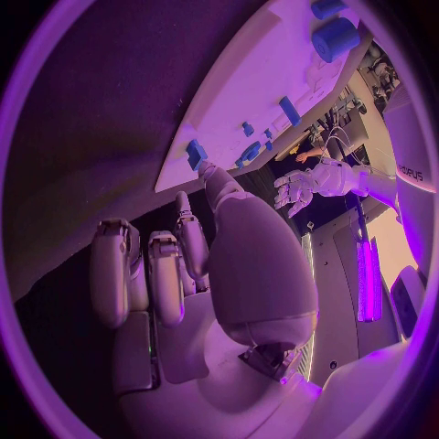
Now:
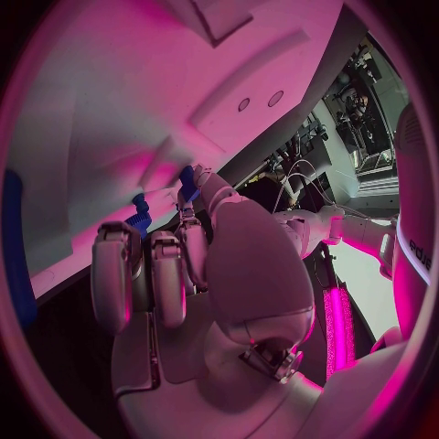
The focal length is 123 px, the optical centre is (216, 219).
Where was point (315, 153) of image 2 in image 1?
[352, 125]
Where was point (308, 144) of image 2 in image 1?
[346, 117]
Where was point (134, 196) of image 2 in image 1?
[267, 128]
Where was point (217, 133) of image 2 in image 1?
[300, 108]
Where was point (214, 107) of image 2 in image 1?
[303, 100]
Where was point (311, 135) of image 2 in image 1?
[348, 108]
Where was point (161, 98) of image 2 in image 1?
[295, 96]
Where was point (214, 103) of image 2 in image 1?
[303, 99]
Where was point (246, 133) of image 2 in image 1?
[306, 108]
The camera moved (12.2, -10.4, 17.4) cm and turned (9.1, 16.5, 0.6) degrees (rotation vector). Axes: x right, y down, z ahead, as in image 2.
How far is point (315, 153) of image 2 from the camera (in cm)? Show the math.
Same point in image 1: (352, 125)
Lens distortion: too large to triangulate
Depth by eye ≈ 100.8 cm
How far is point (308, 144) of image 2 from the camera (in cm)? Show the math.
Same point in image 1: (346, 117)
Lens distortion: too large to triangulate
Depth by eye ≈ 103.4 cm
